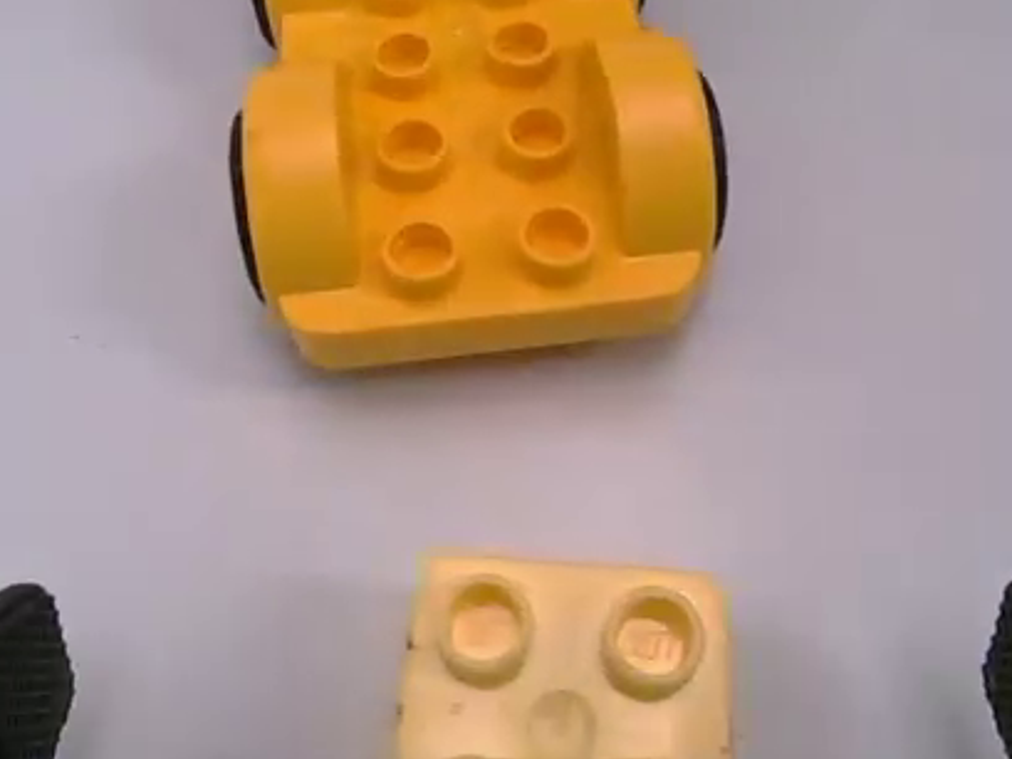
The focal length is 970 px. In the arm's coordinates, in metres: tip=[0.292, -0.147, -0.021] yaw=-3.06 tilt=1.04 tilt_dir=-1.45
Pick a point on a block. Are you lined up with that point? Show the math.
Block: pixel (562, 733)
Spot straight below the gripper: (530, 633)
Error right in the image ≈ 0.002 m
Error up in the image ≈ -0.009 m
Image right, in the arm's axes = (cos(yaw), sin(yaw)) = (cos(-3.06), sin(-3.06)) = (-0.997, -0.082)
Image up, in the arm's axes = (-sin(yaw), cos(yaw)) = (0.082, -0.997)
Move = error right × image right + error up × image up = 0.002 × (-0.997, -0.082) + (-0.009) × (0.082, -0.997) = (-0.003, 0.009) m
Goal = tip + move = (0.292, -0.147) + (-0.003, 0.009) = (0.289, -0.138) m
Length of the move = √((-0.003)² + 0.009²) = 0.009 m
Lined up (within 0.02 m)? 0.009 < 0.02, so yes
